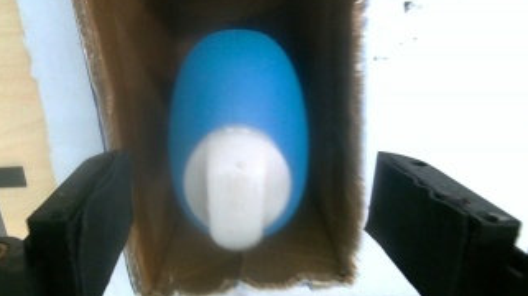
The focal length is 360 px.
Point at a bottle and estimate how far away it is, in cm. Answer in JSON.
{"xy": [239, 99], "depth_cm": 12.1}
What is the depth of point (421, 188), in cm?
7.8
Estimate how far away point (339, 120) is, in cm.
14.0
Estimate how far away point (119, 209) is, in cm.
9.0
